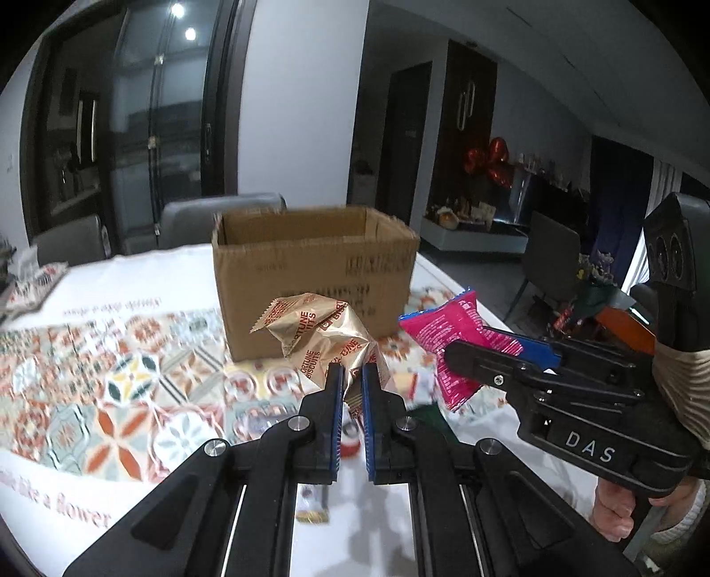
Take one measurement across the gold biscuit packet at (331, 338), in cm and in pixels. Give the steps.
Real size: about 4.5 cm
Opposite edges: (303, 374), (354, 312)
Apparent size = sqrt((354 - 303)^2 + (374 - 312)^2) = 80 px
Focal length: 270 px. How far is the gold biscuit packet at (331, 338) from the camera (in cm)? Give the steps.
Distance = focal length * real size / apparent size = 270 * 4.5 / 80 = 15.2 cm
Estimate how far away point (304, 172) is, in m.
1.299
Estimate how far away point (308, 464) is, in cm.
6.9
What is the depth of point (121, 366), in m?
0.267
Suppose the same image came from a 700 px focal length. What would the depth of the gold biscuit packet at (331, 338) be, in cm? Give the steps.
Distance = focal length * real size / apparent size = 700 * 4.5 / 80 = 39.4 cm
